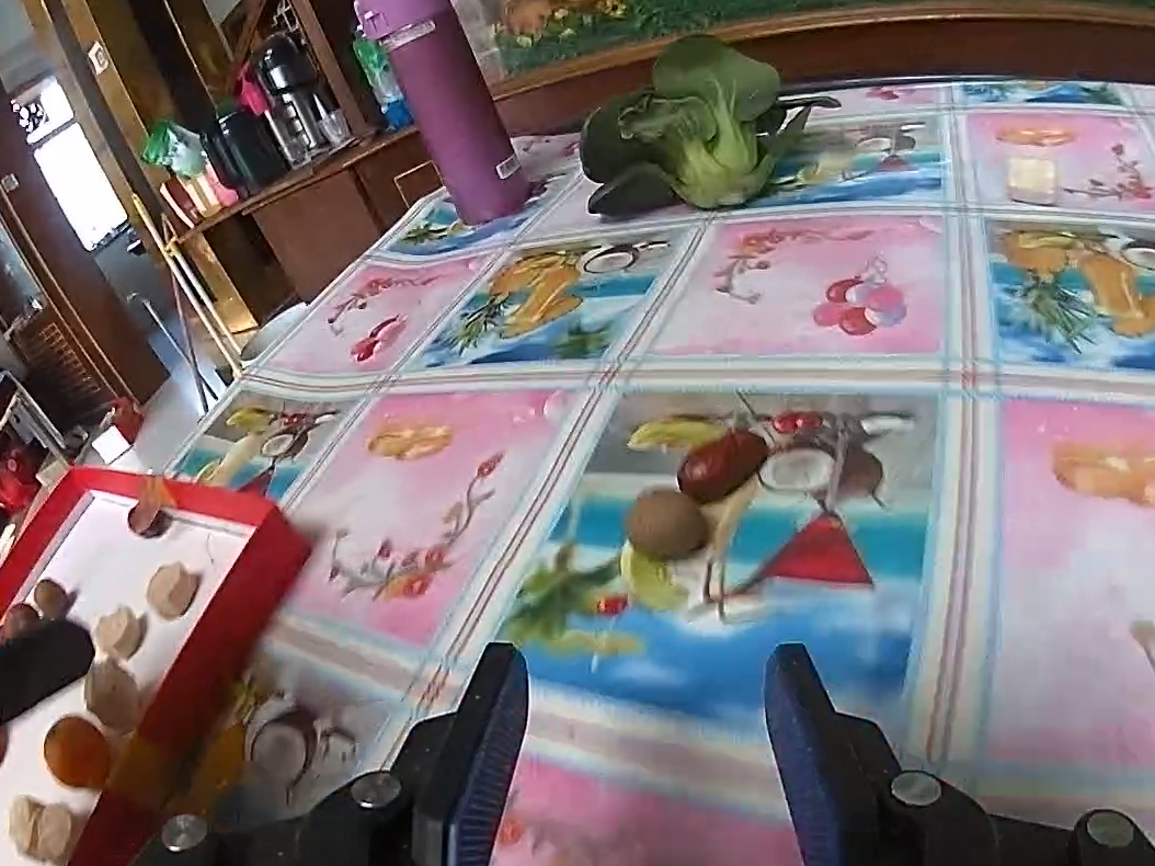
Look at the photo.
If a robot misplaced the purple flask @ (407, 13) onto the small round brown fruit @ (667, 527)'s location, which direction in the image fixes it, right or left? left
To put a marker next to the purple flask on the side nearest the small round brown fruit @ (667, 527), should it go on the right or left of the purple flask in the photo? right
Scanning this photo from top to bottom, which of the small round brown fruit @ (667, 527) or the purple flask do you reach last? the small round brown fruit
